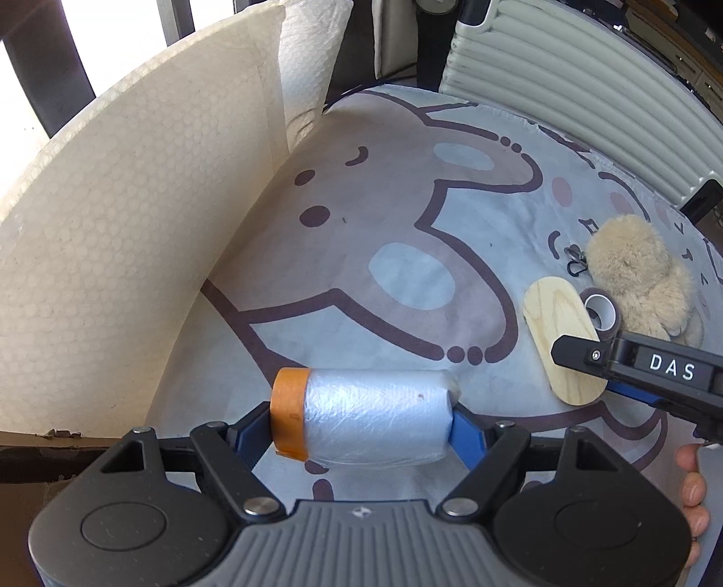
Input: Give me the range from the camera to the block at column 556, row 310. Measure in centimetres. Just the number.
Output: 20.2
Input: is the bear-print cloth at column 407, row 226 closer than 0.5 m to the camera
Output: Yes
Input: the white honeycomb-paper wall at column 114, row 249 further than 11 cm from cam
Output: Yes
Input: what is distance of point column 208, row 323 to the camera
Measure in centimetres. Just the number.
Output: 22.8
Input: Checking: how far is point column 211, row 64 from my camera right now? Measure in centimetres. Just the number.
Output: 15.8
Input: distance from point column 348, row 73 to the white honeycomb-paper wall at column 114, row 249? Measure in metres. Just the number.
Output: 0.362
